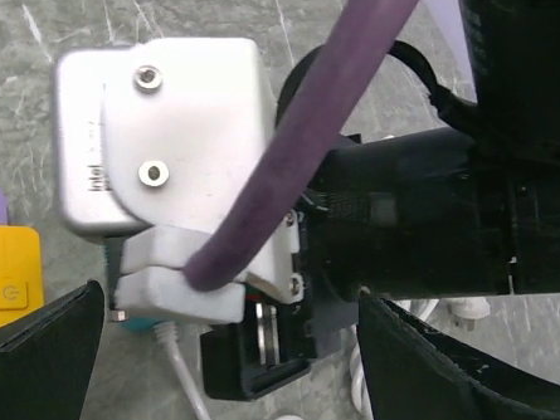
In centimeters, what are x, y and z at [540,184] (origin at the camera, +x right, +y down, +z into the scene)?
(6.8, -0.7, 13.3)

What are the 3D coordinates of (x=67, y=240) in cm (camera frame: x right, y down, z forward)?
(-13.1, 1.9, 29.5)

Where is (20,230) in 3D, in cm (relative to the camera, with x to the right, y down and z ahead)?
(-10.6, 0.8, 19.4)

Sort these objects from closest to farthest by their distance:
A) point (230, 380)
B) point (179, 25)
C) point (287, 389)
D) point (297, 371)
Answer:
point (230, 380) → point (297, 371) → point (287, 389) → point (179, 25)

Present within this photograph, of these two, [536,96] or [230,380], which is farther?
[230,380]

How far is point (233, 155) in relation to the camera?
106 millimetres

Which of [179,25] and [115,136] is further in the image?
[179,25]

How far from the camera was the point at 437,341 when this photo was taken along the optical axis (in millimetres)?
102

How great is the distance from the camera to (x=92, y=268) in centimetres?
29.8

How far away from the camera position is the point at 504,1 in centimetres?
9.5

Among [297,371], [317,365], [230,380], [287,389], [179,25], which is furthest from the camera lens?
[179,25]

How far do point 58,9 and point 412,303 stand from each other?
38.0cm

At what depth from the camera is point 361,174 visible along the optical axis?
0.162 meters

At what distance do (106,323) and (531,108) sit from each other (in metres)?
0.255

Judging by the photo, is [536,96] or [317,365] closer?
[536,96]

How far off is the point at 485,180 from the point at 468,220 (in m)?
0.012

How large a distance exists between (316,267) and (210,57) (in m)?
0.082

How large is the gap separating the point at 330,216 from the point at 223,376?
2.43 inches

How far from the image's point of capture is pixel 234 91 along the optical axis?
11.1 cm

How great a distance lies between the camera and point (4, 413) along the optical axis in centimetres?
8.6

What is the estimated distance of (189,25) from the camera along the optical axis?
44.9 centimetres

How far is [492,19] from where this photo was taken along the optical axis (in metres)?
0.100

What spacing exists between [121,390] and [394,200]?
0.207 meters
